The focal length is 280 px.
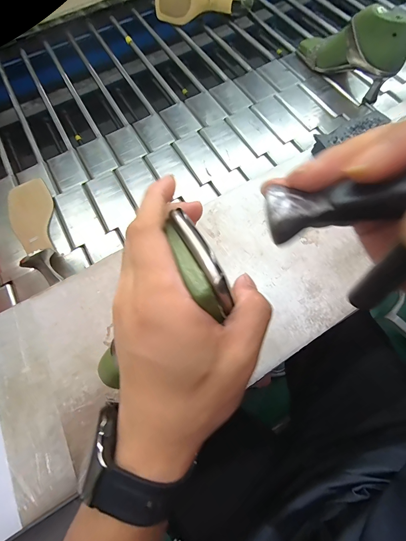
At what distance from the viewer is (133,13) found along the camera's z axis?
2.471 feet

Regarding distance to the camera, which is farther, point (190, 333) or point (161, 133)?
point (161, 133)

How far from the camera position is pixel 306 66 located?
2.049 ft

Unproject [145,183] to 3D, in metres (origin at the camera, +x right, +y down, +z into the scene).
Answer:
(-0.109, -0.167, 0.531)

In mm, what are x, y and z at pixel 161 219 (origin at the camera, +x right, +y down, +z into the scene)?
(-23, -29, 156)

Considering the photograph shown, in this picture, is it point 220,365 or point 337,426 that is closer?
point 220,365

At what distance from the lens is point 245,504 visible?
418 millimetres

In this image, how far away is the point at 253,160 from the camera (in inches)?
21.20

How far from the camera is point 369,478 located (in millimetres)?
342

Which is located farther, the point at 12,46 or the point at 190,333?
the point at 12,46

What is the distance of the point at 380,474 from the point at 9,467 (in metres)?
0.436

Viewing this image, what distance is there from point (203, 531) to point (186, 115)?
0.732 meters

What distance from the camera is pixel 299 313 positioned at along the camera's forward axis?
0.368m

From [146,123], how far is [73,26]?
46.2 centimetres

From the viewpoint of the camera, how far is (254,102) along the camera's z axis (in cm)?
59.4

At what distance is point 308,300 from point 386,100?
50.1cm

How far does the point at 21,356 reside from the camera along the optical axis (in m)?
0.361

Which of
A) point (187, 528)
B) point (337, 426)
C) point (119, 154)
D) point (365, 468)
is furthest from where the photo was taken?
point (119, 154)

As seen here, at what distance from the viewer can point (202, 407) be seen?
14.6 centimetres

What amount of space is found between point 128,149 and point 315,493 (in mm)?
638

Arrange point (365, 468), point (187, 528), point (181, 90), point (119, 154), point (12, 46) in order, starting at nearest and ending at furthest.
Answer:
point (365, 468), point (187, 528), point (119, 154), point (12, 46), point (181, 90)

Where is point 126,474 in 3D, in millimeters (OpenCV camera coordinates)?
(-40, 106, 147)

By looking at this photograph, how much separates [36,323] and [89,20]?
853mm
